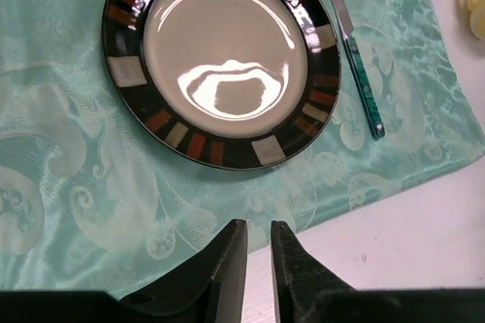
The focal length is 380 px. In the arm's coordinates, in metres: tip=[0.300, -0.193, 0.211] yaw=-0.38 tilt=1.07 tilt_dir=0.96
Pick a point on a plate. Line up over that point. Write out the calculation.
Plate: pixel (220, 44)
Spot straight below the gripper: (179, 232)
Offset right in the image ~ 0.031 m
Offset up in the image ~ 0.175 m
Image right, in the arm's axes = (cos(yaw), sin(yaw)) = (cos(-0.38), sin(-0.38)) = (0.929, -0.371)
Image up, in the arm's axes = (-sin(yaw), cos(yaw)) = (0.371, 0.929)
Move = offset right * image right + offset up * image up = 0.031 * (0.929, -0.371) + 0.175 * (0.371, 0.929) = (0.094, 0.151) m
Target = tip + move = (0.300, -0.193) + (0.094, 0.151) = (0.394, -0.042) m
Length of the move = sqrt(0.094**2 + 0.151**2) = 0.178 m
Lined up before moving (within 0.02 m)? 0.178 >= 0.02, so no
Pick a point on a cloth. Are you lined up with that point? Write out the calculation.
Cloth: pixel (76, 200)
Spot straight below the gripper: (179, 232)
Offset right in the image ~ -0.082 m
Offset up in the image ~ 0.025 m
Image right, in the arm's axes = (cos(yaw), sin(yaw)) = (cos(-0.38), sin(-0.38)) = (0.929, -0.371)
Image up, in the arm's axes = (-sin(yaw), cos(yaw)) = (0.371, 0.929)
Move = offset right * image right + offset up * image up = -0.082 * (0.929, -0.371) + 0.025 * (0.371, 0.929) = (-0.067, 0.054) m
Target = tip + move = (0.300, -0.193) + (-0.067, 0.054) = (0.233, -0.139) m
Length of the move = sqrt((-0.067)**2 + 0.054**2) = 0.086 m
Lined up (within 0.02 m)? 0.086 >= 0.02, so no
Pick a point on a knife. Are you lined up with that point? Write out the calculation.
Knife: pixel (344, 22)
Spot straight below the gripper: (179, 232)
Offset right in the image ~ 0.172 m
Offset up in the image ~ 0.230 m
Image right, in the arm's axes = (cos(yaw), sin(yaw)) = (cos(-0.38), sin(-0.38)) = (0.929, -0.371)
Image up, in the arm's axes = (-sin(yaw), cos(yaw)) = (0.371, 0.929)
Move = offset right * image right + offset up * image up = 0.172 * (0.929, -0.371) + 0.230 * (0.371, 0.929) = (0.245, 0.150) m
Target = tip + move = (0.300, -0.193) + (0.245, 0.150) = (0.545, -0.043) m
Length of the move = sqrt(0.245**2 + 0.150**2) = 0.287 m
Lined up (within 0.02 m)? 0.287 >= 0.02, so no
